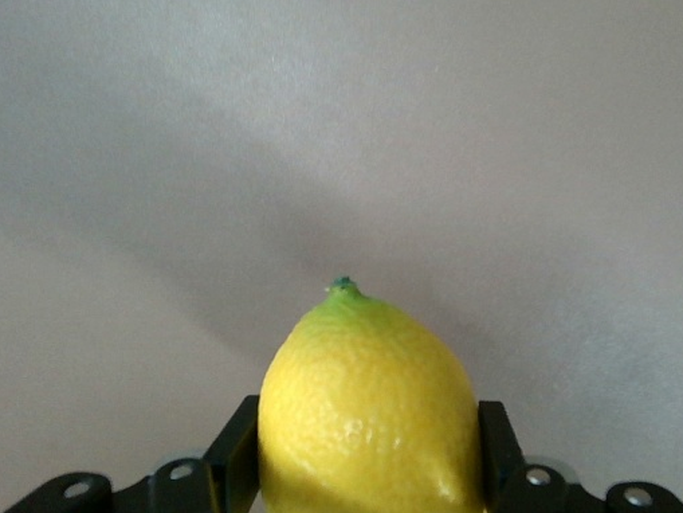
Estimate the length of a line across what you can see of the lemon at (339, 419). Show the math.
Real size ≈ 5.8 cm
Edges: (259, 422), (476, 414)
Apparent size = √((476 − 259)² + (422 − 414)²) = 217 px
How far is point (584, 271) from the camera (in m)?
0.250
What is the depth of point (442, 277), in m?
0.246
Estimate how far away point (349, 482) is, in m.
0.119
